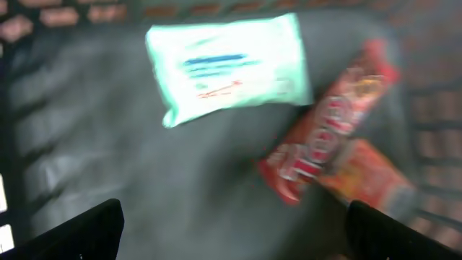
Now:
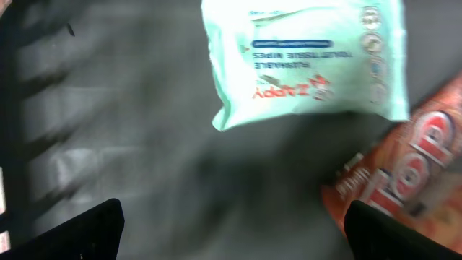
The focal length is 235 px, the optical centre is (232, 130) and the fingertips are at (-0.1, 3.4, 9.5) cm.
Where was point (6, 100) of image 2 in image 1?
[1, 125]
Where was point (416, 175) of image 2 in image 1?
[327, 144]
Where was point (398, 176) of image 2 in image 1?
[311, 146]
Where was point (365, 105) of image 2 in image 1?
[278, 96]
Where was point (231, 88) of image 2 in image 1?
[175, 94]
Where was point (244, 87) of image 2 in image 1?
[184, 93]
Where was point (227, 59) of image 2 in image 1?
[170, 74]
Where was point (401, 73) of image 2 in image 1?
[302, 70]
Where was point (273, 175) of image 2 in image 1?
[218, 157]
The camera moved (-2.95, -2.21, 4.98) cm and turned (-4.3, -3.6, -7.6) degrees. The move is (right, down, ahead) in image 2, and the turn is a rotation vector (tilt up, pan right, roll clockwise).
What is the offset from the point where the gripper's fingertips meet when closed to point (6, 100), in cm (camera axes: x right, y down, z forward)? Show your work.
Same point in image 1: (1, 125)
Lens distortion: small
Without the rotation = (1, 125) rotated by (4.3, 3.6, 7.6) degrees = (30, 80)
Shift in x = 30 − 6 = 24 px
Pixels from centre = 30 − 232 = -202 px
Depth = (focal length × move right − pixels from centre × move ahead) / shift = (235 × (-2.95) − (-202) × 4.98) / 24 = (-693.25 − (-1005.96)) / 24 = 312.71 / 24 = 13.0 cm
Right of the camera ≈ -12.7 cm
Down from the camera ≈ -1.7 cm
From the fingertips = (right, down, depth) − fingertips = (-12.7, -1.7, 13.0) − (-0.1, 3.4, 9.5) = (-12.6, -5.1, 3.5) cm
Between the fingers? no
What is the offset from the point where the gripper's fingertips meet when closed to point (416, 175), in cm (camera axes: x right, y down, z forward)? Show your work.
Same point in image 1: (327, 144)
Lens distortion: small
Without the rotation = (327, 144) rotated by (4.3, 3.6, 7.6) degrees = (343, 140)
Shift in x = 343 − 416 = -73 px
Pixels from centre = 343 − 232 = 111 px
Depth = (focal length × move right − pixels from centre × move ahead) / shift = (235 × (-2.95) − 111 × 4.98) / (-73) = (-693.25 − 552.78) / (-73) = -1246.03 / (-73) = 17.1 cm
Right of the camera = (x − centre x) × depth / focal length = (416 − 232) × 17.1 / 235 = 13.4 cm
Down from the camera = (y − centre y) × depth / focal length = (175 − 130) × 17.1 / 235 = 3.3 cm
From the fingertips = (right, down, depth) − fingertips = (13.4, 3.3, 17.1) − (-0.1, 3.4, 9.5) = (13.5, -0.1, 7.6) cm
Between the fingers? no
